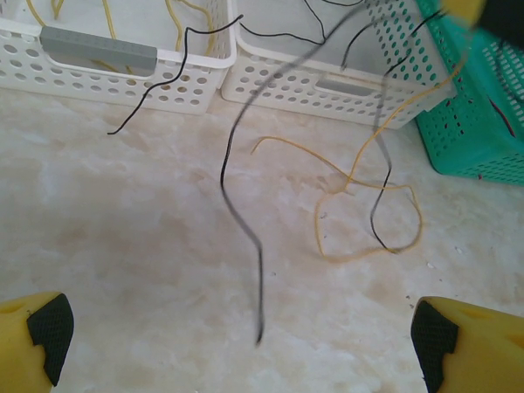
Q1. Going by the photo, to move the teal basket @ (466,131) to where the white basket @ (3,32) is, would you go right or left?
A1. Left.

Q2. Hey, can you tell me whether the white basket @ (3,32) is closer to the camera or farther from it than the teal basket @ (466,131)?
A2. Closer.

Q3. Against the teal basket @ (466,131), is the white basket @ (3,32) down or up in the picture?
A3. Up.

